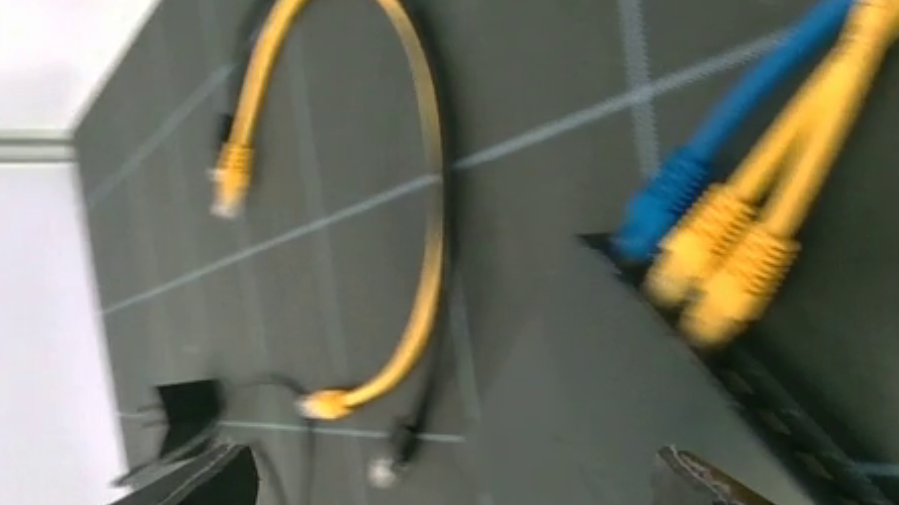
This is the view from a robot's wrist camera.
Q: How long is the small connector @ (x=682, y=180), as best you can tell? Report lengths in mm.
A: Approx. 35 mm
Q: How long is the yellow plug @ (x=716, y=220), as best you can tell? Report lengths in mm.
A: Approx. 34 mm
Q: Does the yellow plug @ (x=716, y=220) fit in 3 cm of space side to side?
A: Yes
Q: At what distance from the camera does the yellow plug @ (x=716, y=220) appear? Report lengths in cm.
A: Approx. 20 cm
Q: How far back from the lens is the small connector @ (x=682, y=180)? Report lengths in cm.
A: Approx. 21 cm
